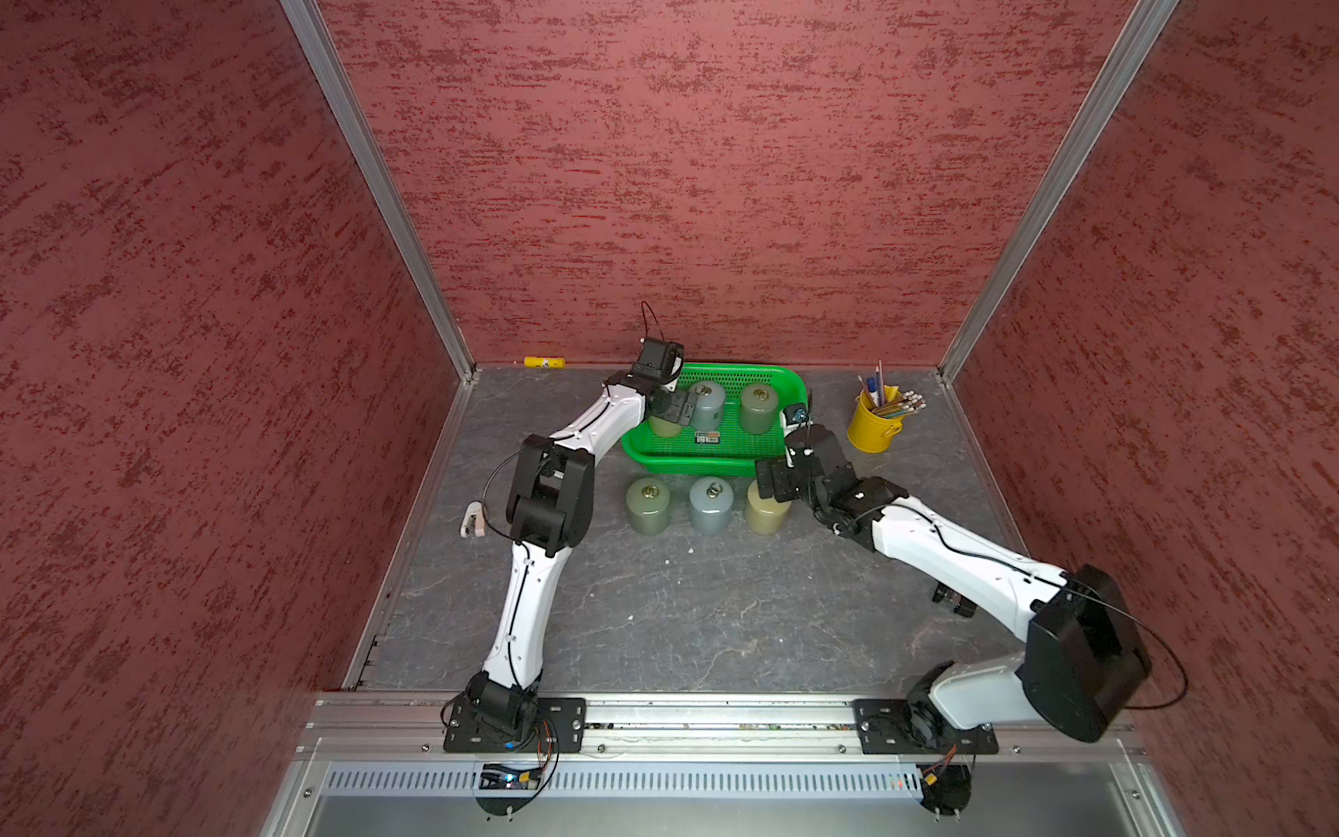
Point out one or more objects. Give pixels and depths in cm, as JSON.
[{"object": "aluminium front rail", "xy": [630, 750], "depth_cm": 74.4}, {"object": "yellow glue stick", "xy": [548, 362], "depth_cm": 124.6}]
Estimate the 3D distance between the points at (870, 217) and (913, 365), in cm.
45.0
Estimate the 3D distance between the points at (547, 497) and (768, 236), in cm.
66.8
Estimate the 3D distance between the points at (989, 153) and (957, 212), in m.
0.109
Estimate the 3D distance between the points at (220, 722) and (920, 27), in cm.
130.9
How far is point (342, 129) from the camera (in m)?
0.820
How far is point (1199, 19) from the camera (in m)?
0.676
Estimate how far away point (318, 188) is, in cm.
77.0
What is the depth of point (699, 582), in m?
0.901
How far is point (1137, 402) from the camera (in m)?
0.755
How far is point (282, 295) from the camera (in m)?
0.701
